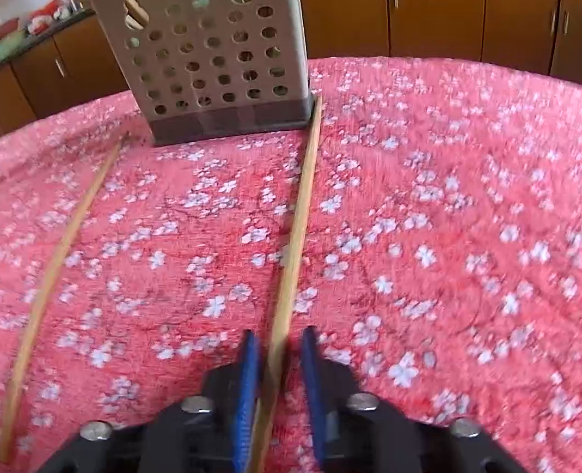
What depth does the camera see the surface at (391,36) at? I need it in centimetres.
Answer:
about 114.9 cm
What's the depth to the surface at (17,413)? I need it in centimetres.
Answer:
about 11.2 cm
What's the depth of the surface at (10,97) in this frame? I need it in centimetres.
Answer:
about 124.5 cm
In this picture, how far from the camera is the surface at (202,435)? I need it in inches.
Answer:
about 2.6 in
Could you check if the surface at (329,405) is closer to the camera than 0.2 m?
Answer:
yes
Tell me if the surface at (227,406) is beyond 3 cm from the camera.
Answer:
yes
